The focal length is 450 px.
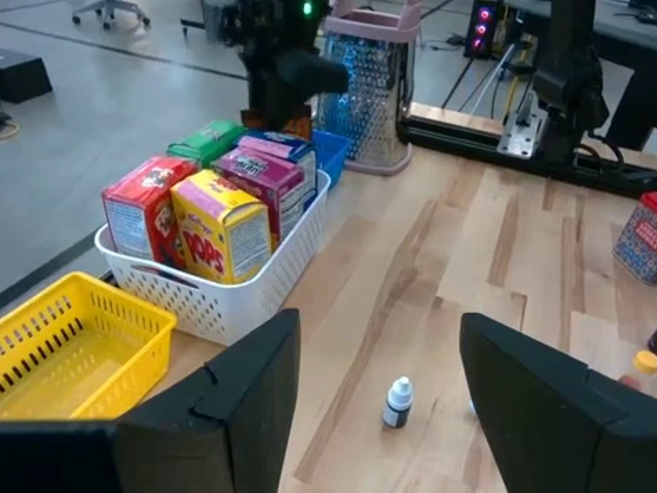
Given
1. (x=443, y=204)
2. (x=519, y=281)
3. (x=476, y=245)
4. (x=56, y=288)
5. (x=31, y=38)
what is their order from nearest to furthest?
(x=56, y=288) → (x=519, y=281) → (x=476, y=245) → (x=443, y=204) → (x=31, y=38)

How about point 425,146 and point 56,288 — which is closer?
point 56,288

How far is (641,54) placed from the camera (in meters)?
0.80

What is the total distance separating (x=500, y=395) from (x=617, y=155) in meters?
0.70

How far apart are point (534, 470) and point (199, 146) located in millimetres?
378

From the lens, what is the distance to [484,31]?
3.83 m

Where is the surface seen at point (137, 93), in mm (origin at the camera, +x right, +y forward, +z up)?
(-1267, 3012, 1015)

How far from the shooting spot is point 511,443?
81 mm

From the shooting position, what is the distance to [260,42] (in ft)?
1.36

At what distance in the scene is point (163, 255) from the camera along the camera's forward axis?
35.7 cm

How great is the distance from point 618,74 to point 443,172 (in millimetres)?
528

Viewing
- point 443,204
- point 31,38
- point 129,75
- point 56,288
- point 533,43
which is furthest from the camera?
point 31,38

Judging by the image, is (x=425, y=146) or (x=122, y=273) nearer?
(x=122, y=273)

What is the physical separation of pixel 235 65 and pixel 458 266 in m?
3.48

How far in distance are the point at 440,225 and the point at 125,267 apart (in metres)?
0.36

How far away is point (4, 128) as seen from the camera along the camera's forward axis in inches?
99.66

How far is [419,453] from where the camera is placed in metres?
0.32

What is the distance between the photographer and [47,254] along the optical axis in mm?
1757

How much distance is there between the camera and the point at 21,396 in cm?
34.3

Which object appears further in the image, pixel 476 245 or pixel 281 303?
pixel 476 245

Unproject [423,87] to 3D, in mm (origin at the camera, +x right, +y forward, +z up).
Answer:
(706, 3299, 1169)

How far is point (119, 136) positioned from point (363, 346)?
254.6 cm

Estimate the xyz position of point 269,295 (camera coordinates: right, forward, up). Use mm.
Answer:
(-50, 380, -41)
